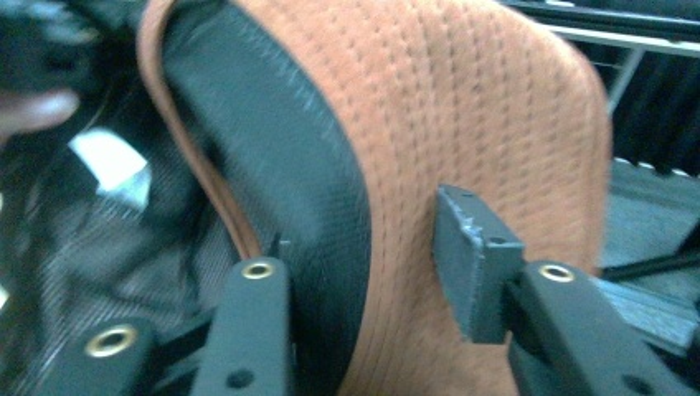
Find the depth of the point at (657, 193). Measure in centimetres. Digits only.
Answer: 171.0
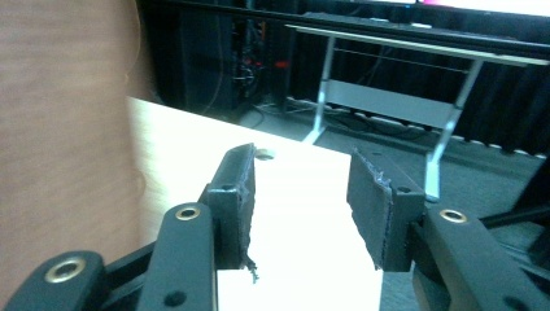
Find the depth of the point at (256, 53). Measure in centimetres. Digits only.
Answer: 209.5
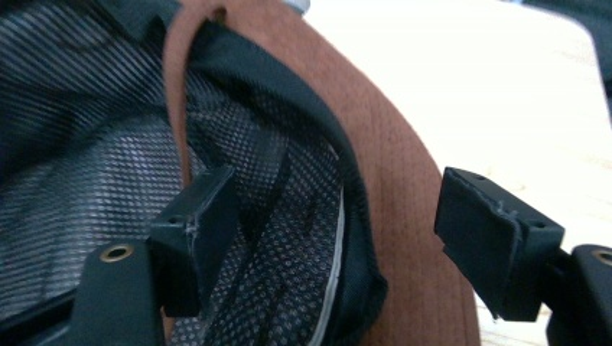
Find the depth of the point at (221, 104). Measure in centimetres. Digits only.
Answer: 16.0
